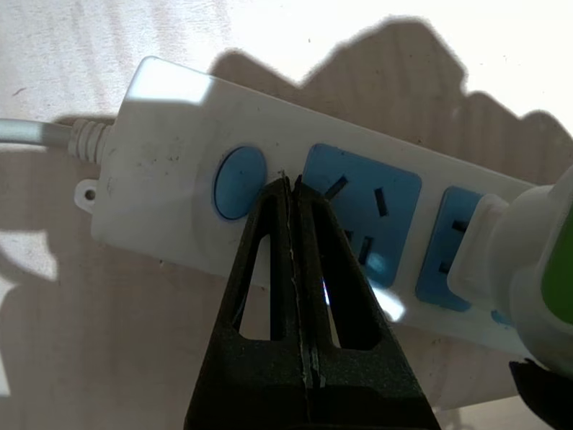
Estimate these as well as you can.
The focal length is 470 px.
Find the distance between the surface at [274, 130] and the camera.
around 14.1cm
Tell me the distance between the camera and the surface at [17, 358].
around 14.0cm
Is the surface at [559, 81] farther from the camera than the surface at [204, 219], or is it the other way around?
the surface at [559, 81]
